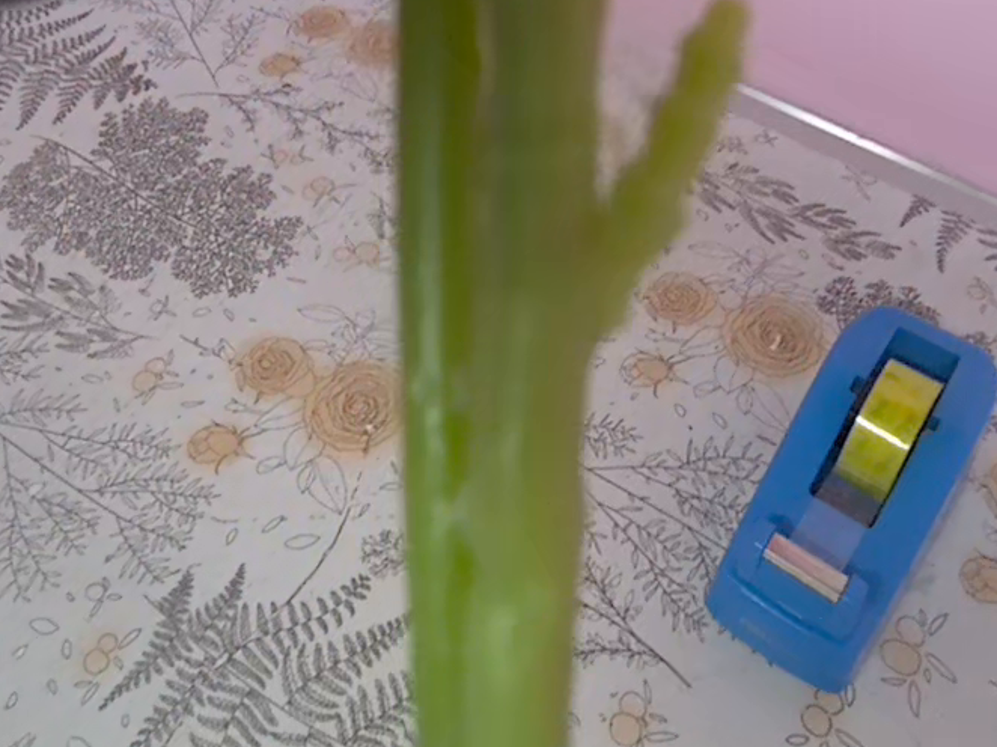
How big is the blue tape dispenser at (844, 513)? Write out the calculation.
Actual size ≈ 12.4 cm
Edge pixels: (768, 660), (940, 330)
Size in the image = sqrt((940 - 768)^2 + (660 - 330)^2) = 372 px
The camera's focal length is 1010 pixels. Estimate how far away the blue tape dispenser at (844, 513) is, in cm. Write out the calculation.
Depth = focal length * actual size / size in the image = 1010 * 12.4 / 372 = 33.7 cm
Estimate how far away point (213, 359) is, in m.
0.423
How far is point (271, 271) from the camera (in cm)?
45.2
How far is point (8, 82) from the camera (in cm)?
54.0
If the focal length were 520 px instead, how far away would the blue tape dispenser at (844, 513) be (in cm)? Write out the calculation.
Depth = focal length * actual size / size in the image = 520 * 12.4 / 372 = 17.3 cm
